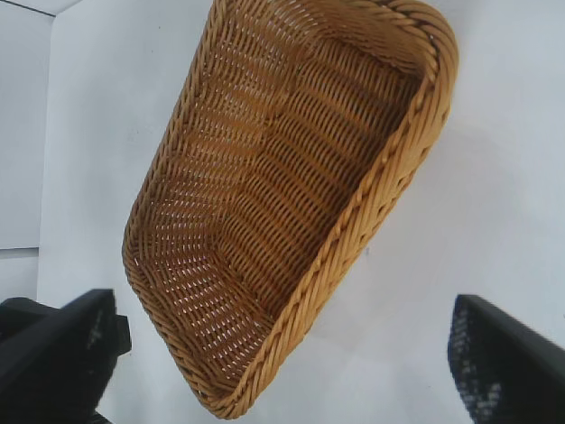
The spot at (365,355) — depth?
32.1 centimeters
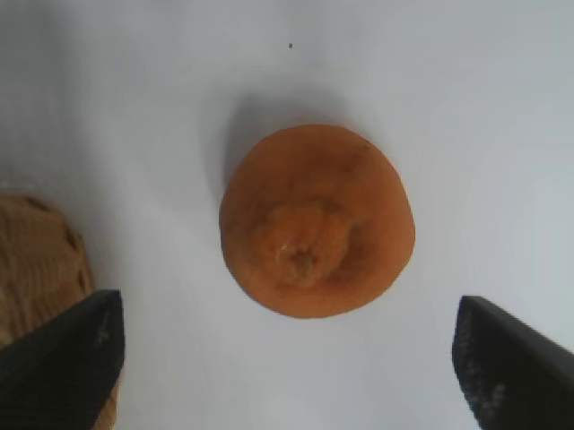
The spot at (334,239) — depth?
17.3 centimeters
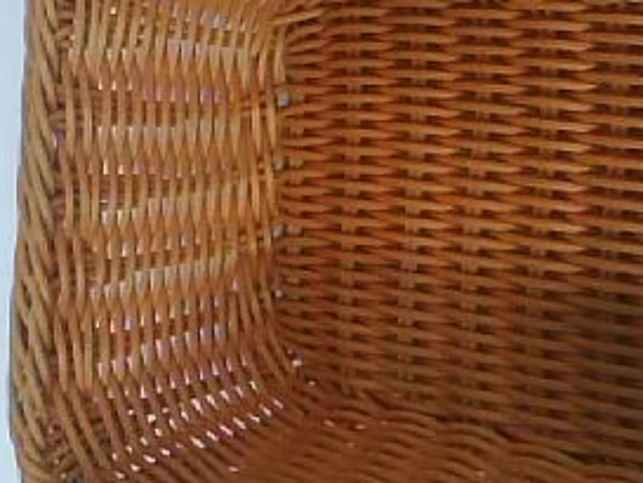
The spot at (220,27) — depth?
36.3 centimeters
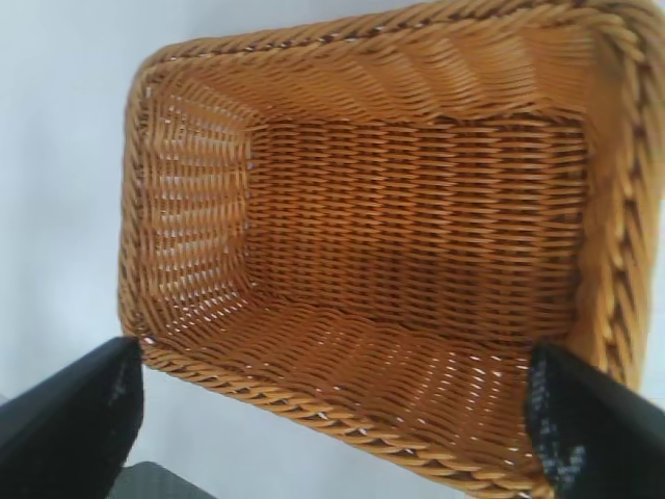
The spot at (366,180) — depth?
31.6 centimeters
